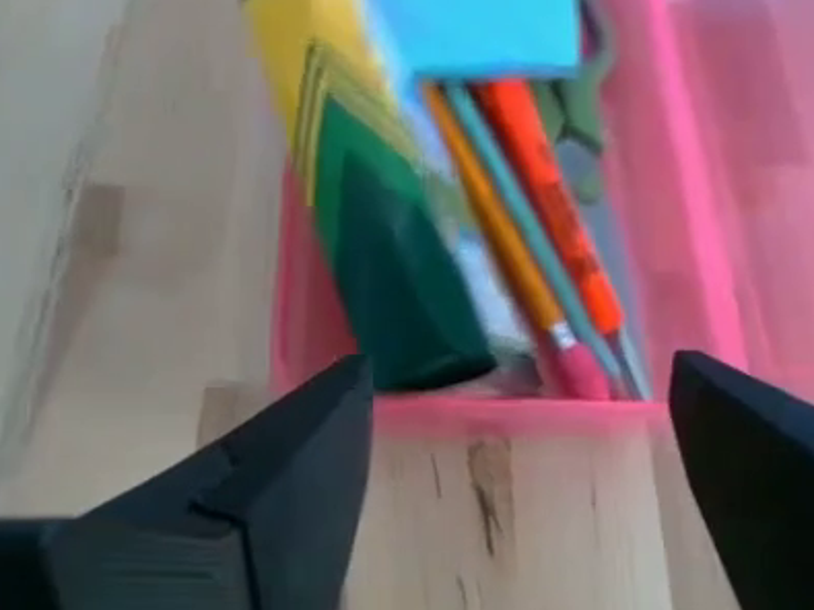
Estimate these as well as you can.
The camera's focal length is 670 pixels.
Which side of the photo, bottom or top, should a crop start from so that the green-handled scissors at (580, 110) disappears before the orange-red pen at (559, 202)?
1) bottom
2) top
2
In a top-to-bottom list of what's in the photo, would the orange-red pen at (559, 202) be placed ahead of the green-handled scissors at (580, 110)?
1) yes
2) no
2
